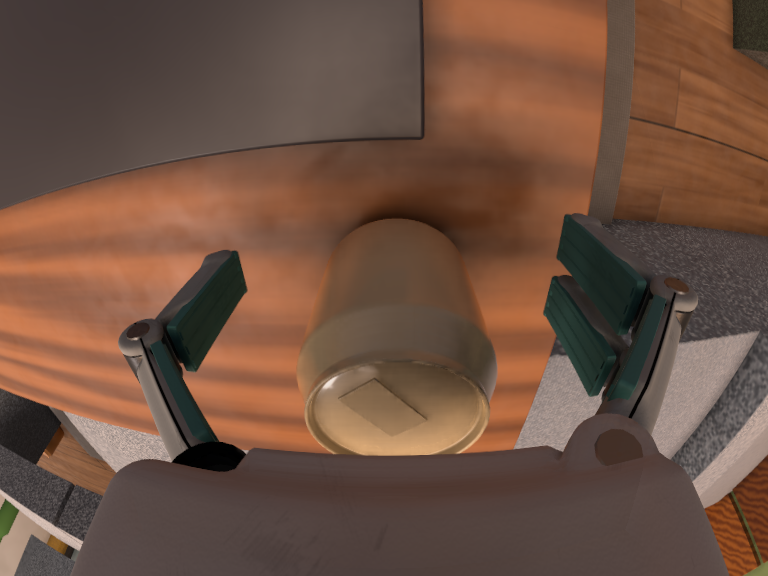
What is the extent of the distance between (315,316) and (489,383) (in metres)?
0.057

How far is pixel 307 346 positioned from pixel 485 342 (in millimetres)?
52

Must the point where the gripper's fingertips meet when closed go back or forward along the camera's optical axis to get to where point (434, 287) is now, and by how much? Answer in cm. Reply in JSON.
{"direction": "back", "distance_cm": 2.6}

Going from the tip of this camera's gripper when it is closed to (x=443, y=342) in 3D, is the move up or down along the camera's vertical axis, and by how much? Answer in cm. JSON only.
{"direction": "down", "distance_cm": 2.2}

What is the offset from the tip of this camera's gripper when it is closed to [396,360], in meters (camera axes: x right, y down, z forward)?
(-0.002, 0.025, -0.046)

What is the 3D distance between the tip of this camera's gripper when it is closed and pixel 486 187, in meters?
0.059

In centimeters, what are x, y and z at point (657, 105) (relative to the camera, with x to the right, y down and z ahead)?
(52.8, -35.2, 48.3)

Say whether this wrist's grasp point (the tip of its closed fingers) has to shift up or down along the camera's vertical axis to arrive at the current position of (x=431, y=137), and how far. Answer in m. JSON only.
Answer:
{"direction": "up", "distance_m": 0.055}

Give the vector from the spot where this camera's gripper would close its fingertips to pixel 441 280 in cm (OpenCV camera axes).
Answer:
(1.3, 0.5, -2.0)

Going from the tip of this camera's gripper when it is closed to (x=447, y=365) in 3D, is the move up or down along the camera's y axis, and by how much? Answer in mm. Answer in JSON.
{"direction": "down", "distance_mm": 27}

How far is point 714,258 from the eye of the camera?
1.545ft

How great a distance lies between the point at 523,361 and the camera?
0.677 feet

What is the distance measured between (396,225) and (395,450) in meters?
0.084

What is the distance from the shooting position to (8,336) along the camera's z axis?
222 mm

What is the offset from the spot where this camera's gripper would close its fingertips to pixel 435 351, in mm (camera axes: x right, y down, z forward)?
(8, 24, -41)

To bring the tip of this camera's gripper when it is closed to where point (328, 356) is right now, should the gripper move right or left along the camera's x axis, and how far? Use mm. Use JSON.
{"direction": "left", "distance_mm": 20}

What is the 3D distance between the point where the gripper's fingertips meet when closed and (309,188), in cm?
5.8

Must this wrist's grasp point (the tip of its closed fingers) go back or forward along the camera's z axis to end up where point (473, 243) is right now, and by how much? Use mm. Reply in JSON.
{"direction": "forward", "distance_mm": 35}

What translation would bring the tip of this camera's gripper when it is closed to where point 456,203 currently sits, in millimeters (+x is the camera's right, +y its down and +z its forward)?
(27, -30, 25)

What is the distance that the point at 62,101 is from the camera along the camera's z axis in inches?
4.26
